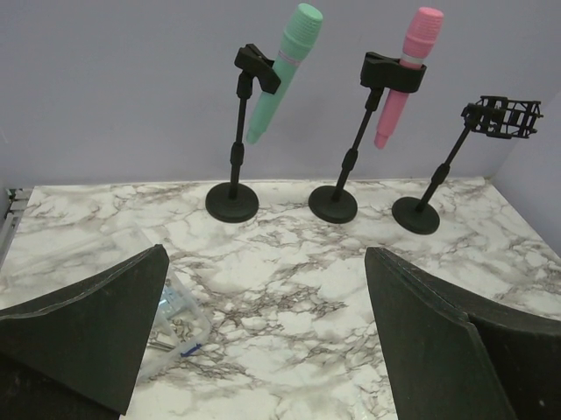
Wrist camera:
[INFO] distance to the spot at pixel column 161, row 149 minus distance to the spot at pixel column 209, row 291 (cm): 12
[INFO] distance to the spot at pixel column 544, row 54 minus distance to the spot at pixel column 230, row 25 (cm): 17
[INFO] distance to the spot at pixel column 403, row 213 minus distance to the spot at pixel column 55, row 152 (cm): 13
